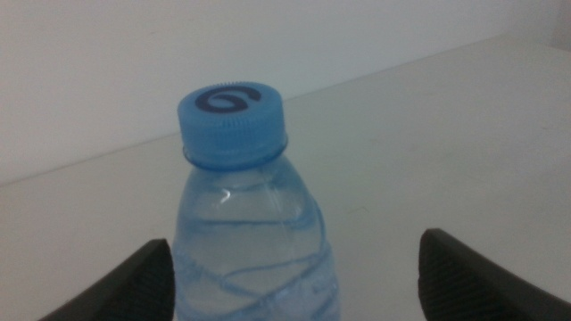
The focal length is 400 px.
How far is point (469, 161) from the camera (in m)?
0.369
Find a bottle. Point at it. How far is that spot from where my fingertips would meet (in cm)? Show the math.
Where the fingertips would meet: pixel (302, 259), depth ≈ 11.9 cm
Bottle: pixel (252, 259), depth ≈ 28.5 cm
Forward = object depth - fingertip depth = 28.5 - 11.9 = 16.6 cm
Right of the fingertips ≈ -3.0 cm
Down from the fingertips ≈ 3.9 cm
Straight-line distance = sqrt(forward^2 + right^2 + down^2) = sqrt(16.6^2 + (-3.0)^2 + 3.9^2) = 17.3 cm
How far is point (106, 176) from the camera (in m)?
0.388
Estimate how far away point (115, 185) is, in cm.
37.4
